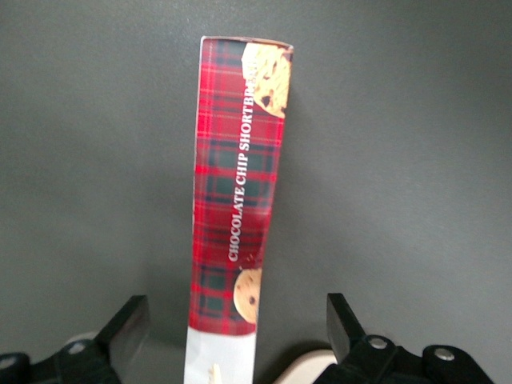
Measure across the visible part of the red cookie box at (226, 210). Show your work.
Actual span ~ 3.8 cm
Edges: (193, 209), (271, 213)
Span in the image = sqrt((271 - 193)**2 + (213 - 209)**2) = 78 px
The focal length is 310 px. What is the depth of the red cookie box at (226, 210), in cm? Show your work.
Distance = focal length * actual span / span in the image = 310 * 3.8 / 78 = 15.1 cm
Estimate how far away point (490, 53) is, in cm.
21.5
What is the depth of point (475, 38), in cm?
21.3
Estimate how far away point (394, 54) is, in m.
0.21
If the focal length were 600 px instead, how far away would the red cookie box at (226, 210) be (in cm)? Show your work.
Distance = focal length * actual span / span in the image = 600 * 3.8 / 78 = 29.2 cm
